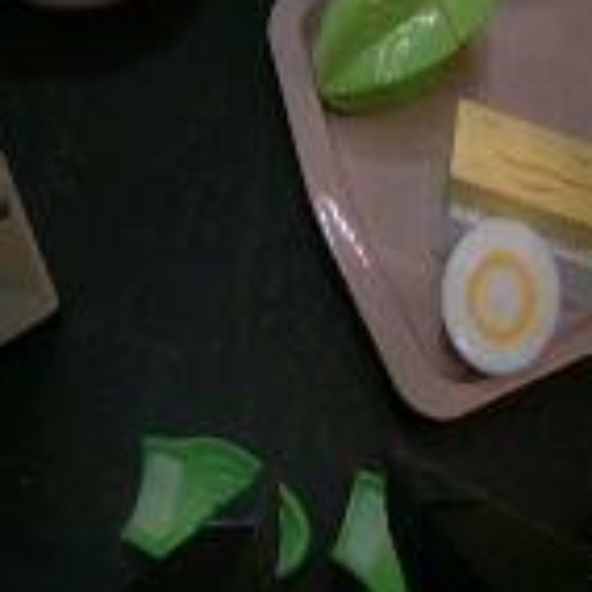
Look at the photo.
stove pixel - No stove in view.
butter slab (x, y) - (x=560, y=173)
farther item, the spot at (x=52, y=535) vs the spot at (x=148, y=181) - The spot at (x=148, y=181).
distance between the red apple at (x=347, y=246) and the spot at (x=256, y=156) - No red apple in view.
the spot at (x=356, y=423) camera distance - 22 centimeters.
the pink tray at (x=373, y=185) depth (from camera) - 26 centimeters.
